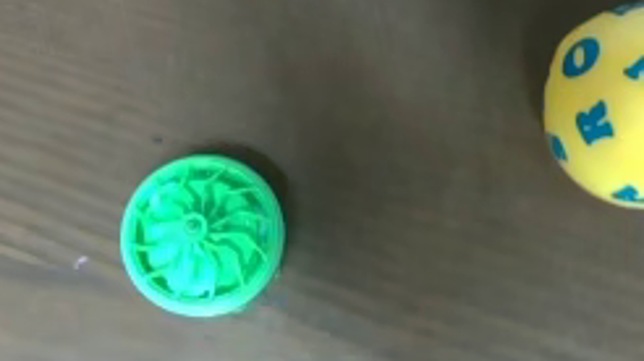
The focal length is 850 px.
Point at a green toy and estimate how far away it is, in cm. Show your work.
Location: (205, 218)
Opposite edges: (121, 235), (284, 235)
Size in pixels = 284 − 121 = 163 px
Actual size ≈ 5.1 cm
Distance from the camera = focal length × actual size ÷ size in pixels = 850 × 5.1 ÷ 163 = 26.6 cm
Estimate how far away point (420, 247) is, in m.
0.30
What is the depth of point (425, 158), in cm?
30.2
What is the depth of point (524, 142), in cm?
30.4
